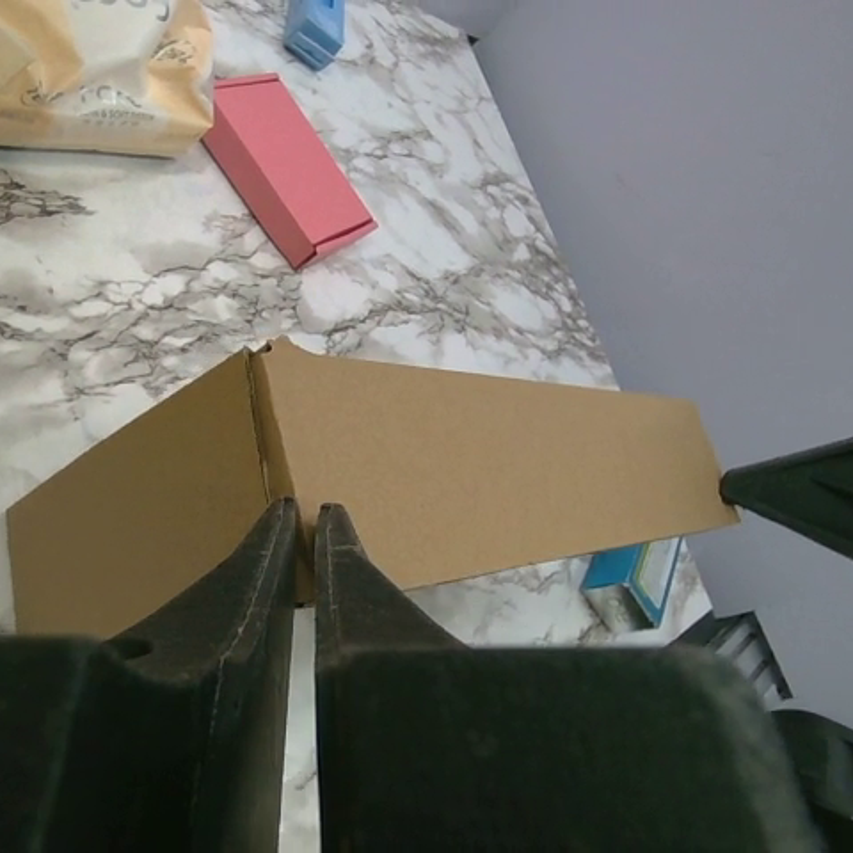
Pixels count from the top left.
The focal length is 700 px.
The gripper must shift which way to line up with the pink box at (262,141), left or right?
Left.

Robot, how far forward along the gripper's pointing direction is the pink box from your fingertips? Spell it out.
Thirty-six centimetres.

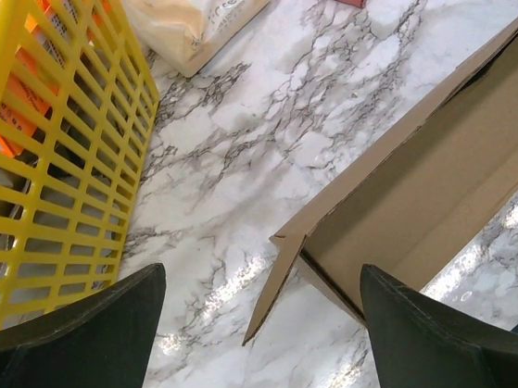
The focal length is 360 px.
The gripper must shift which way to line up with the wipes packet, left or right?
Left.

Robot, how far forward along the gripper's pointing direction is the wipes packet from your fingertips? Spell it out.
Twenty-eight centimetres.

